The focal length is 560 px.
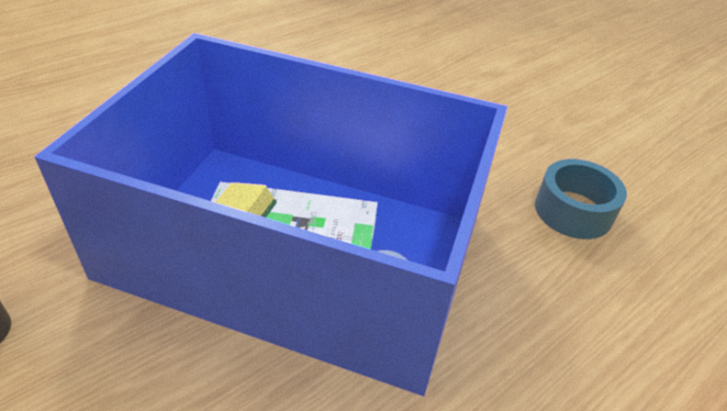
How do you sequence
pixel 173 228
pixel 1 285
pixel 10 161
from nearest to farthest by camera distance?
1. pixel 173 228
2. pixel 1 285
3. pixel 10 161

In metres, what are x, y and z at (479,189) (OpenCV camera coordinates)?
(0.103, -0.014, 0.498)

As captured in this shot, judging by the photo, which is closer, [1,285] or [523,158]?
[1,285]

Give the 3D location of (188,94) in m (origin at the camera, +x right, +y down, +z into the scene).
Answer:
(-0.213, -0.136, 0.684)

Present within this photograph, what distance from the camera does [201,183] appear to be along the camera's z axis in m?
0.729

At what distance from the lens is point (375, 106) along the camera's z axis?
645 mm

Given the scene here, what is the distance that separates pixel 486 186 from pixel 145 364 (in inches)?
18.62

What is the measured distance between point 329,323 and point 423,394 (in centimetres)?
11.5

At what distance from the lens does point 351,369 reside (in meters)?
0.547

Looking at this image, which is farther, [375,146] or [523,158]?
[523,158]

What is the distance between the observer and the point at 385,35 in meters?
1.067

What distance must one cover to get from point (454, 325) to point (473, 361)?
0.045 m

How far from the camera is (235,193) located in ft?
2.016

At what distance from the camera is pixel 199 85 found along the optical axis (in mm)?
703

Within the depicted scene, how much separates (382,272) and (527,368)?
0.225m

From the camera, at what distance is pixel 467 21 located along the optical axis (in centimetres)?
113.1

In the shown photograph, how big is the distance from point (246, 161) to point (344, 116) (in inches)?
6.92

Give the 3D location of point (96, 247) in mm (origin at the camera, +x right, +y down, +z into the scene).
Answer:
(-266, 42, 560)

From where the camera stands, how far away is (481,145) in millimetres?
631

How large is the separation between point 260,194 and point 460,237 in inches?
9.39

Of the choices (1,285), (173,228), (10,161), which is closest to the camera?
(173,228)

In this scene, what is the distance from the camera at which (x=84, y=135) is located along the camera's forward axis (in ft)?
1.753

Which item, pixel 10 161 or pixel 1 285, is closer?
pixel 1 285
